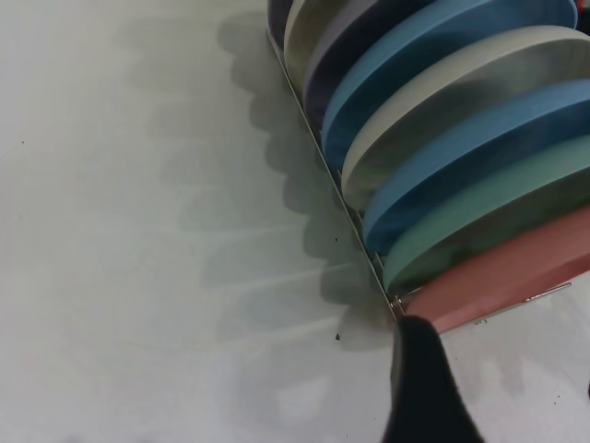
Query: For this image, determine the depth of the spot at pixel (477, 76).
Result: ~32 centimeters
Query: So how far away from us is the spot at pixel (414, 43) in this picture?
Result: ~33 centimeters
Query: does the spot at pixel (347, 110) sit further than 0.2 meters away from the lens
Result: yes
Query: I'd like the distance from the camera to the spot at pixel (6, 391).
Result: ~29 centimeters
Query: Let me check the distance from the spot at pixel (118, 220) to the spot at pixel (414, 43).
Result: ~21 centimeters
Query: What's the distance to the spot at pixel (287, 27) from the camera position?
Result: ~39 centimeters
